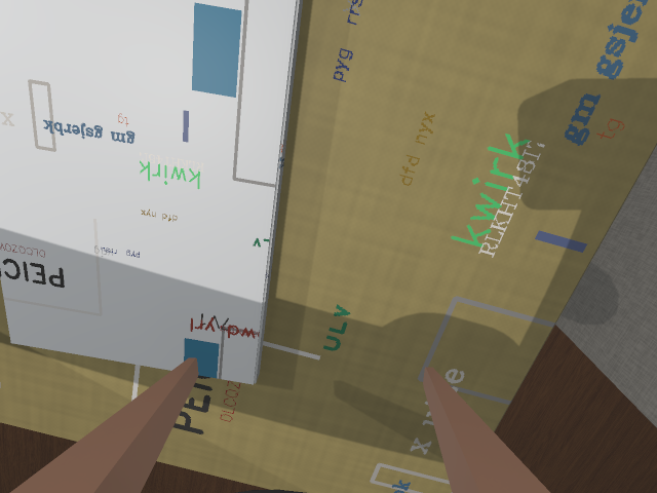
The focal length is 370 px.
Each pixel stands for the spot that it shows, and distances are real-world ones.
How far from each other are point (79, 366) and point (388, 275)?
0.17 meters

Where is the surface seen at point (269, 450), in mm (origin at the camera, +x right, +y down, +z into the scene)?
(-34, 118, 212)

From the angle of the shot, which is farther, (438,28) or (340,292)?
(340,292)

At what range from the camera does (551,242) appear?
0.16 m

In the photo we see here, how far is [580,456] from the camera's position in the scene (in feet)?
3.99

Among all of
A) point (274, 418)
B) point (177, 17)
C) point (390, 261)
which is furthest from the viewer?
point (274, 418)

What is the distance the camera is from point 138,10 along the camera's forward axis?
0.433ft

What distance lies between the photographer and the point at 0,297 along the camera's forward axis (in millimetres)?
188

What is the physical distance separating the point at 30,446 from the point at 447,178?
182.1 centimetres

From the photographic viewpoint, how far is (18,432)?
132.9 centimetres

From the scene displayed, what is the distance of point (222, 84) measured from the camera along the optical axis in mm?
139

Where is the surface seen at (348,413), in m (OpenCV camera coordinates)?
(0.011, 0.091, 0.200)

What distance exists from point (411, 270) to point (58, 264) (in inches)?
6.40

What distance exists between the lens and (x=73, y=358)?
198 mm

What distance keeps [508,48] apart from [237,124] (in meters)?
0.11

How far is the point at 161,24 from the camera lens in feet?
0.44

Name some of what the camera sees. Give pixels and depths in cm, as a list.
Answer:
- book (144, 176): 15.2 cm

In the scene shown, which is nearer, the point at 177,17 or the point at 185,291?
the point at 177,17
